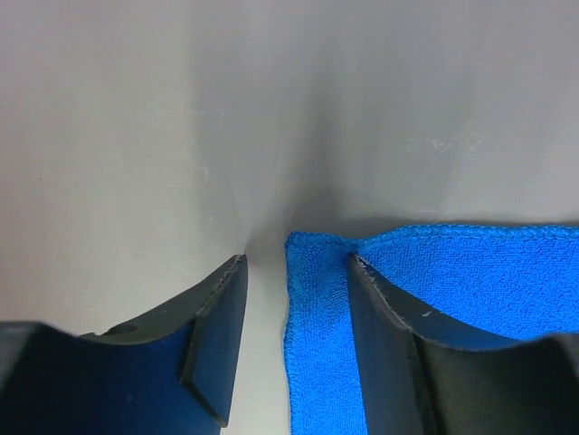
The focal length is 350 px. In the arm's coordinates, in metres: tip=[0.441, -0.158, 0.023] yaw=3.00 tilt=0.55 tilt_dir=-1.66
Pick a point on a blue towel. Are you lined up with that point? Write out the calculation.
Blue towel: at (507, 281)
Spot straight below the gripper: (296, 262)
Gap right in the picture ≈ 0.090 m
Gap up in the picture ≈ -0.008 m
Picture right, in the arm's axes = (cos(yaw), sin(yaw)) = (cos(3.00), sin(3.00)) = (-0.990, 0.141)
Picture up, in the arm's axes = (-sin(yaw), cos(yaw)) = (-0.141, -0.990)
Move = gap right × picture right + gap up × picture up = 0.090 × (-0.990, 0.141) + (-0.008) × (-0.141, -0.990) = (-0.088, 0.021) m
Target = tip + move = (0.441, -0.158) + (-0.088, 0.021) = (0.353, -0.137) m
Distance to move = √((-0.088)² + 0.021²) = 0.090 m
Lined up (within 0.02 m)? 0.090 ≥ 0.02, so no
